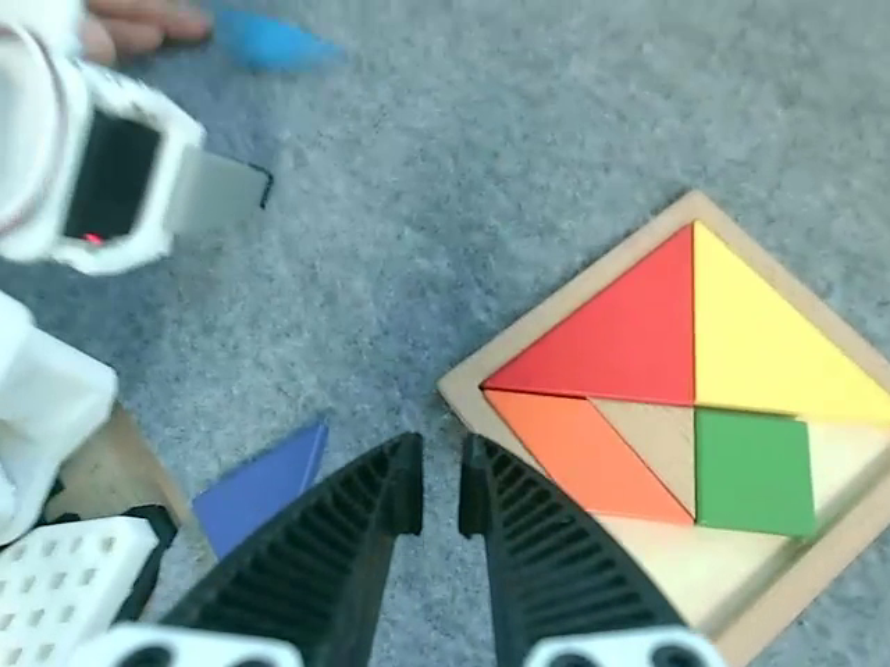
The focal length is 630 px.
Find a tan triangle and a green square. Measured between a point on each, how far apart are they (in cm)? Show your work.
Tan triangle: at (654, 438), depth ≈ 19.9 cm
Green square: at (751, 474), depth ≈ 19.4 cm
Gap across the image ≈ 3.0 cm
Depth gap = 19.9 - 19.4 = 0.5 cm
Total distance = √(gap across the image² + depth gap²) = √(3.0² + 0.5²) = 3.0 cm
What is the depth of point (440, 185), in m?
0.245
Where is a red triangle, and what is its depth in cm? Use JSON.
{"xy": [619, 341], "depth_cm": 21.0}
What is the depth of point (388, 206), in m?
0.242
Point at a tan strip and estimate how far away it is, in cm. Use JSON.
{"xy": [118, 480], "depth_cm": 21.3}
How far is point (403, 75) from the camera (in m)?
0.264
